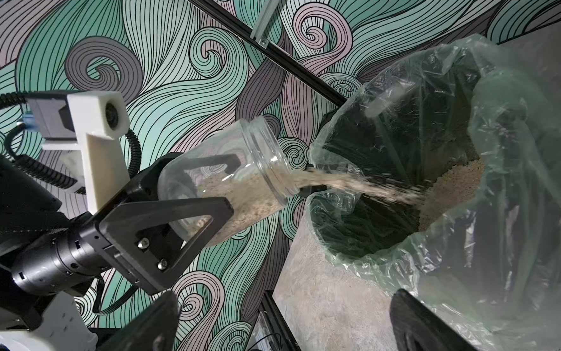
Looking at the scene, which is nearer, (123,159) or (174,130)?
(123,159)

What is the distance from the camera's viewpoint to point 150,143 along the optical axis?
632mm

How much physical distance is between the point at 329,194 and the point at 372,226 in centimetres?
8.2

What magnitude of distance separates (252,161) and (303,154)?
26.14 inches

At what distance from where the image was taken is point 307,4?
53.6 centimetres

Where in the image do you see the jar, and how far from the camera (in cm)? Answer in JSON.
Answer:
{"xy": [259, 156], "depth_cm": 16.0}

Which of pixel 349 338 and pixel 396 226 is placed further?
pixel 349 338

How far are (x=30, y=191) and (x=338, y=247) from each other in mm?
274

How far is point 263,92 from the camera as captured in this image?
2.438ft

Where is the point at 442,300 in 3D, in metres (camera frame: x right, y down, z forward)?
(0.101, 0.073, 0.133)

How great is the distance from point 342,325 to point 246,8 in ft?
2.61

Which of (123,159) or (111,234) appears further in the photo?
(123,159)

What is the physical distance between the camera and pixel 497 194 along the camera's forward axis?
0.369 ft

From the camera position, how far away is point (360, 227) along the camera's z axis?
0.908 feet

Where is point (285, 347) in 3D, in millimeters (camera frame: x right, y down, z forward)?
(13, 429, 565)

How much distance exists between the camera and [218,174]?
6.54 inches

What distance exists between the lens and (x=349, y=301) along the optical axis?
0.45 meters

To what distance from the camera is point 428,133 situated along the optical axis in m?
0.26
